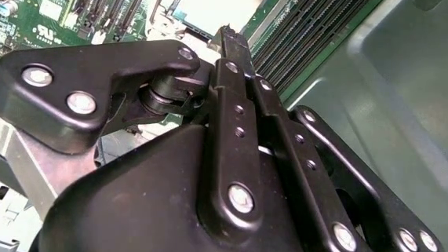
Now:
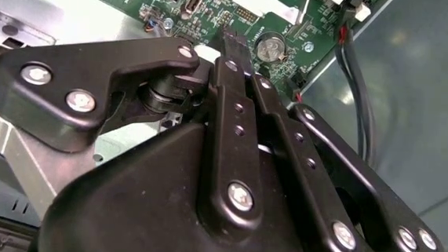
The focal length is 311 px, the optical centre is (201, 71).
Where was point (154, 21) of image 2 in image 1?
hidden
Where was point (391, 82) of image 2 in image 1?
hidden
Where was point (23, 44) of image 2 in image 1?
out of view
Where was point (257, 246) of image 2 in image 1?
on the gripper
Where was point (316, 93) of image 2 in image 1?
hidden
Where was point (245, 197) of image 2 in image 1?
on the gripper
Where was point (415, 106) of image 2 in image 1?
hidden
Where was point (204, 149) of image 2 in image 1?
on the gripper
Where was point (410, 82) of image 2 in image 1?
hidden
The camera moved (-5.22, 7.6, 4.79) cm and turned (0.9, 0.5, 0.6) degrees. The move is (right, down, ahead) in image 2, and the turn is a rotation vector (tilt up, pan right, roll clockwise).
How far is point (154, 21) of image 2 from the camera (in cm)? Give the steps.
Same point in image 1: hidden, so can't triangulate
Estimated depth ≈ 19.8 cm
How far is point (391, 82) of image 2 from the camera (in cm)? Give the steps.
Same point in image 1: hidden, so can't triangulate
Estimated depth ≈ 17.1 cm
